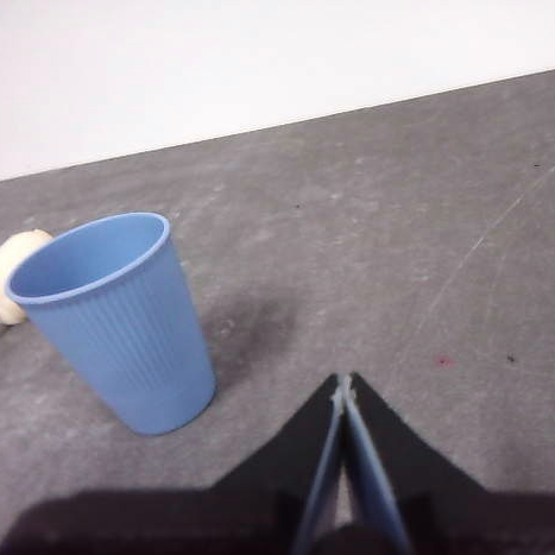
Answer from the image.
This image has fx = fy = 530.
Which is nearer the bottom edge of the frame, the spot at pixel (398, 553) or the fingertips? the spot at pixel (398, 553)
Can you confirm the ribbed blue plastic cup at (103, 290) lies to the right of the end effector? nope
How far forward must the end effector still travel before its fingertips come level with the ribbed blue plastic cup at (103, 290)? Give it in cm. approx. 10.9 cm
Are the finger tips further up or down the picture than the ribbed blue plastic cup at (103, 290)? down
